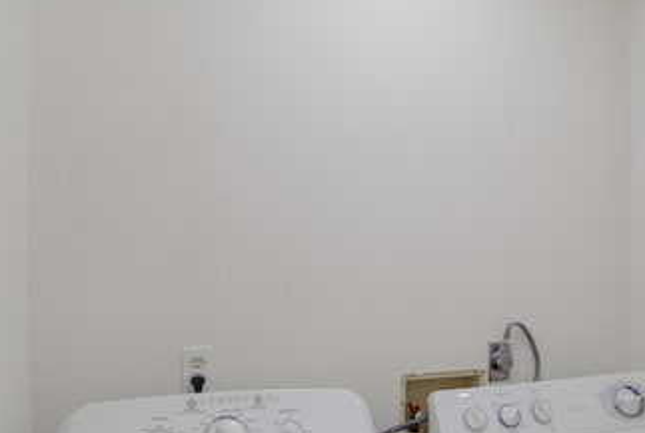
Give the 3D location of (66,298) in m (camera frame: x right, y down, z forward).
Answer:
(-0.60, 0.21, 1.17)

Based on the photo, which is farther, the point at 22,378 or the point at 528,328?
the point at 528,328

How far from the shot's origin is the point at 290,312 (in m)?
1.26

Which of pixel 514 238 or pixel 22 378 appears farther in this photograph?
pixel 514 238

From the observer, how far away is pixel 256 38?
1.35 metres

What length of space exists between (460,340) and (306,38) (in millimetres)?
978

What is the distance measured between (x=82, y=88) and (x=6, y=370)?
0.67 meters

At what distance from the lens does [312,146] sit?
1.34m

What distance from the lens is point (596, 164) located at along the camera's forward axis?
1.54 meters

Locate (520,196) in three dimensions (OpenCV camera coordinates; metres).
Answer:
(0.65, -0.06, 1.45)

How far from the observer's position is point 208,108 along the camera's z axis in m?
1.30

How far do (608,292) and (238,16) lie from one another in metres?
1.44

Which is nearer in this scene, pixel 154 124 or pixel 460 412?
pixel 460 412

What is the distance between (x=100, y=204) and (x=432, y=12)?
42.7 inches

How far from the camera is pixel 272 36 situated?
1.36 m

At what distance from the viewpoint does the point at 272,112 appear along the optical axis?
52.3 inches

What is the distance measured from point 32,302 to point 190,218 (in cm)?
41

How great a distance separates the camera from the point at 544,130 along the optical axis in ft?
4.95

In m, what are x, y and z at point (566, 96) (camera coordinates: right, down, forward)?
(0.83, -0.39, 1.55)

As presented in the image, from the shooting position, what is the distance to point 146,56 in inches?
50.7

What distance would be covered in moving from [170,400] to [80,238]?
1.51 ft
